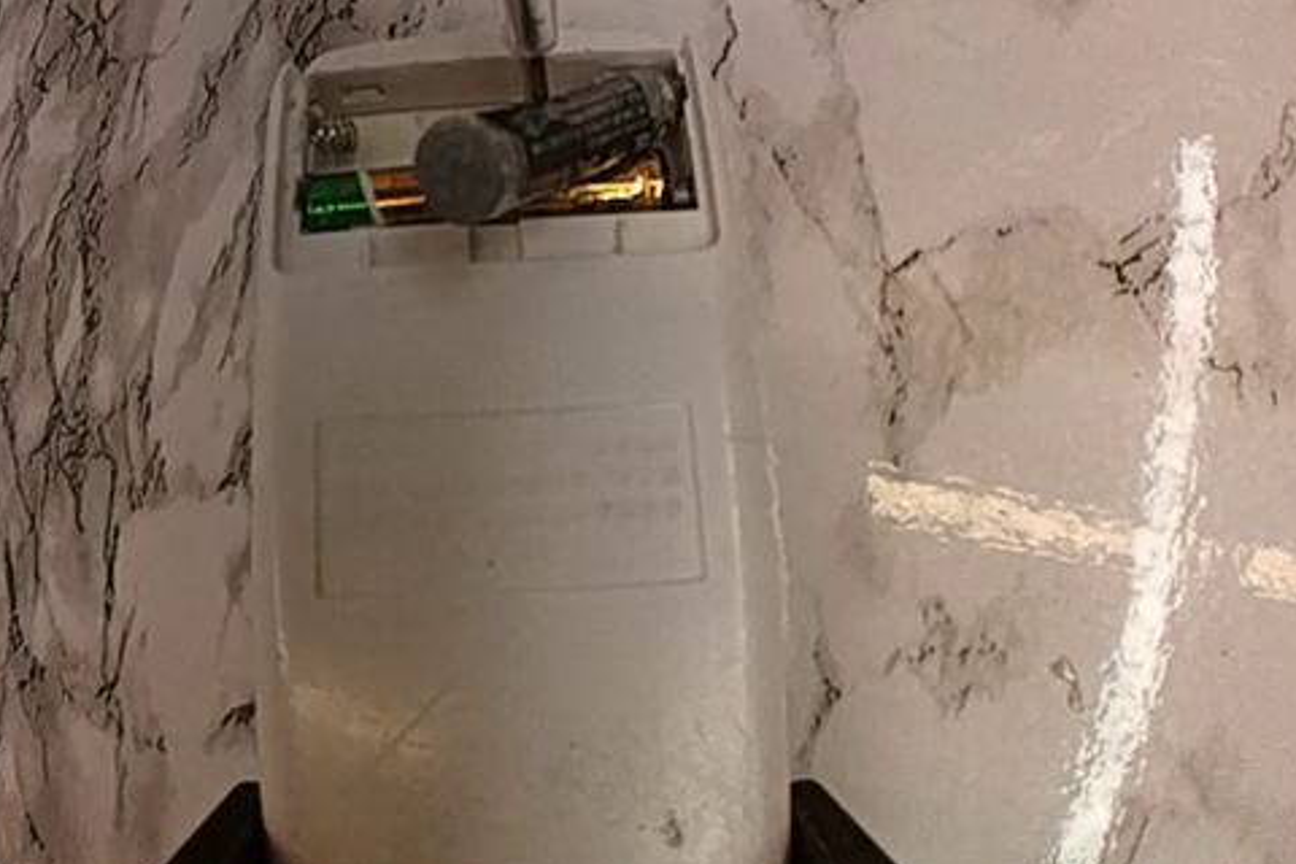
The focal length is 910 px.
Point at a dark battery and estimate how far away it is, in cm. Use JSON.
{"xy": [490, 163], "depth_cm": 9.4}
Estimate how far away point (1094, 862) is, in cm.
9.6
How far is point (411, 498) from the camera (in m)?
0.088
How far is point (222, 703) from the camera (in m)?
0.138
